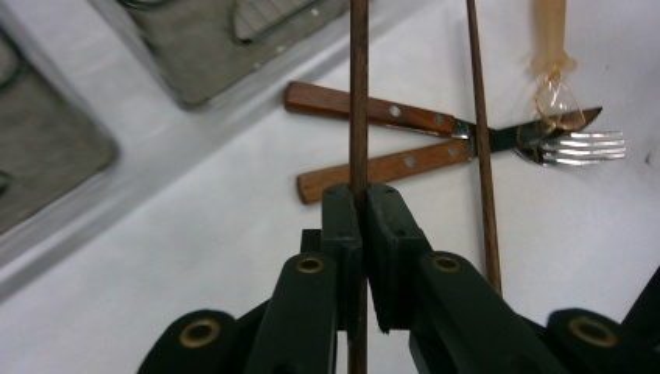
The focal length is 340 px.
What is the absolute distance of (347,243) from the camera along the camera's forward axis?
0.241ft

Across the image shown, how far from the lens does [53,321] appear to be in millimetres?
147

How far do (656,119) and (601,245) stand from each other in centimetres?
11.1

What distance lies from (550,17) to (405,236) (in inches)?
9.37

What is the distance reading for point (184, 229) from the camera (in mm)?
165

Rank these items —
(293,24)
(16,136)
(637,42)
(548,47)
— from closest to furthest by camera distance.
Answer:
1. (16,136)
2. (293,24)
3. (548,47)
4. (637,42)

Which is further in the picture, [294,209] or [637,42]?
[637,42]

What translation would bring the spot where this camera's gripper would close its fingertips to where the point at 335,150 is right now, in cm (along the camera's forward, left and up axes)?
(7.6, 0.7, 2.8)

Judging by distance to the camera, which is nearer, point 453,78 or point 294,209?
point 294,209

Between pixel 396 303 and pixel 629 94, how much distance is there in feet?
0.907

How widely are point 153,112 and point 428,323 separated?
17.1 centimetres

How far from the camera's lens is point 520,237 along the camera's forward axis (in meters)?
0.197

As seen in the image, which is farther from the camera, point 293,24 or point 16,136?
point 293,24

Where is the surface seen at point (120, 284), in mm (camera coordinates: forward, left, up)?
(155, 97, -45)

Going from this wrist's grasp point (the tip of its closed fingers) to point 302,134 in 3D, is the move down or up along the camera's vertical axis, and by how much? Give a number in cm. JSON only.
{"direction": "up", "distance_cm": 3.7}

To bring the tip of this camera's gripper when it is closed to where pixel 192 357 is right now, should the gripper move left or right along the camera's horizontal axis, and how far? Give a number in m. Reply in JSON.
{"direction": "left", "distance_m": 0.030}

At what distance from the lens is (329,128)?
192mm

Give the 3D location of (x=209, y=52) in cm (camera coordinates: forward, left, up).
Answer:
(14.7, 5.3, 5.9)

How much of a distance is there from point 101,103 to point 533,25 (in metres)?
0.280

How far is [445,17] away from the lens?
0.742 feet

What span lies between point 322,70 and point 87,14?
131 mm

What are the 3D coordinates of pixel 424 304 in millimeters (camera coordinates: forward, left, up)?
(66, -18, -23)

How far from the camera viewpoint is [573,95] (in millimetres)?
230

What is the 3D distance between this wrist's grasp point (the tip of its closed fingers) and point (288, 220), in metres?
0.070

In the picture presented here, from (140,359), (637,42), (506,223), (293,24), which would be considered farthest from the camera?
(637,42)

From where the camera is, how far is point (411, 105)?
205 millimetres

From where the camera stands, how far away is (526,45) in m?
0.233
